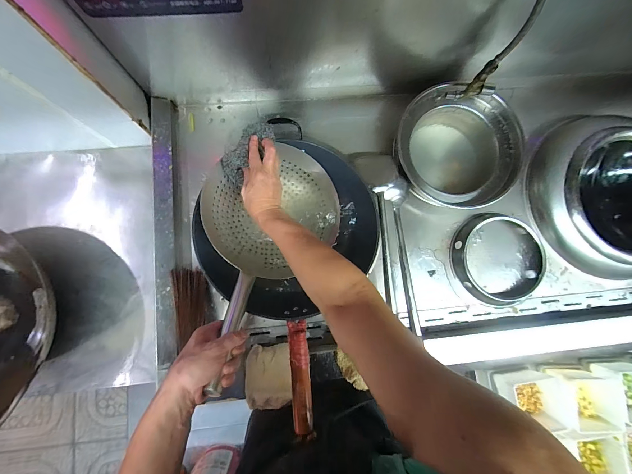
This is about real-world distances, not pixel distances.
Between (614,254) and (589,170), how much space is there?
20.9cm

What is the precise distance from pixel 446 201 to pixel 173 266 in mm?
665

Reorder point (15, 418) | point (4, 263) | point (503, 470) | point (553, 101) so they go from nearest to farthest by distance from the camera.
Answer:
point (503, 470) < point (4, 263) < point (553, 101) < point (15, 418)

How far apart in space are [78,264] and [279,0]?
81.1 centimetres

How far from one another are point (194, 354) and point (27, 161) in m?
0.746

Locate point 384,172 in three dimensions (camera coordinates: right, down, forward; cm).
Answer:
(16.2, -15.1, 67.1)

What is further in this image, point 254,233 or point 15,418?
point 15,418

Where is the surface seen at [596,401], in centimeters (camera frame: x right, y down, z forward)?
(68.8, 40.4, 69.9)

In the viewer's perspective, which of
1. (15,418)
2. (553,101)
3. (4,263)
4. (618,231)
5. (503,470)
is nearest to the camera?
(503,470)

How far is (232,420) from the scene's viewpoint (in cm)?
138.7

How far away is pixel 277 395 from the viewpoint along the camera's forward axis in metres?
0.625

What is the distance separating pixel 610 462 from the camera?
25.11 inches

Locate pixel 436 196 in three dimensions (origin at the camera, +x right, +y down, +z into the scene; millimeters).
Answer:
(292, -98, 691)

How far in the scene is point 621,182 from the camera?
29.16 inches

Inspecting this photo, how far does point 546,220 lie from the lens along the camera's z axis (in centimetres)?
73.4

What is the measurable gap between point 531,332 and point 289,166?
1185 mm

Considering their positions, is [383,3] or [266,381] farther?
[383,3]

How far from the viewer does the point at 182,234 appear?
0.710 metres

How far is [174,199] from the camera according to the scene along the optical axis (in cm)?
70.8

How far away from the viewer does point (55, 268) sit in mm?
704

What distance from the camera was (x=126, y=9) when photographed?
462mm

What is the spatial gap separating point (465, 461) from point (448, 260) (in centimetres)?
58.3

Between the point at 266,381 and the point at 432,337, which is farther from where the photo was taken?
the point at 432,337
